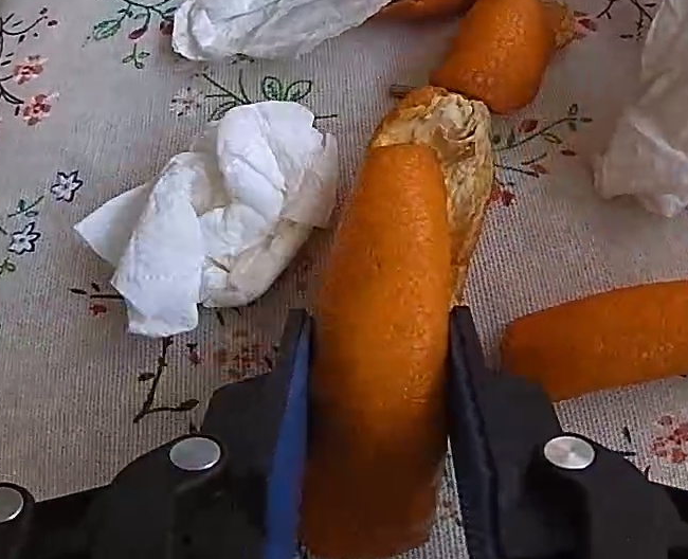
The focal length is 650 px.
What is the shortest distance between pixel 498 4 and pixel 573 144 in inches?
1.52

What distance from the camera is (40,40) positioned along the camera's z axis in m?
0.177

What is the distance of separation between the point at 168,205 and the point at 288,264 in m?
0.028

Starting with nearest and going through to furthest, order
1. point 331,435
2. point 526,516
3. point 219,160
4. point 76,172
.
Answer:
point 526,516, point 331,435, point 219,160, point 76,172

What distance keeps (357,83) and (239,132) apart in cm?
4.3

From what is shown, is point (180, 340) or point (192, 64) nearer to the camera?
point (180, 340)

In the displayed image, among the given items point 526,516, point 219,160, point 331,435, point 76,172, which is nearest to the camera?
point 526,516

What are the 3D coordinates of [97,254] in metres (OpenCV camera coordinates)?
(-0.057, -0.004, 0.144)

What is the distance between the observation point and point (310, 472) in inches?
4.13

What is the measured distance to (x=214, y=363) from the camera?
0.431ft

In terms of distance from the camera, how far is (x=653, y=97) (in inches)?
5.03

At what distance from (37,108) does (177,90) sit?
42 mm

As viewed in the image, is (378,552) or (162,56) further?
(162,56)

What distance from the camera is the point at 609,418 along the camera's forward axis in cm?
11.9

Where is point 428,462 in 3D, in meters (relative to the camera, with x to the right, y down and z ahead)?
(0.013, 0.030, 0.104)

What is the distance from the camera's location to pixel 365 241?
11.7cm

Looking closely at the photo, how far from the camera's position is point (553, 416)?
0.296ft

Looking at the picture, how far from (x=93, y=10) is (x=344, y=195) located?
0.108m

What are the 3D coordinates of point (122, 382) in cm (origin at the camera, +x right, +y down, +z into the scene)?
(-4.6, 2.3, 13.0)

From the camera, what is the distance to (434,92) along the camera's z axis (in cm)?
13.4

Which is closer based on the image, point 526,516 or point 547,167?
point 526,516

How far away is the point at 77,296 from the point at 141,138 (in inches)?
1.78

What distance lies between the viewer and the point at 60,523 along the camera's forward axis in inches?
2.95
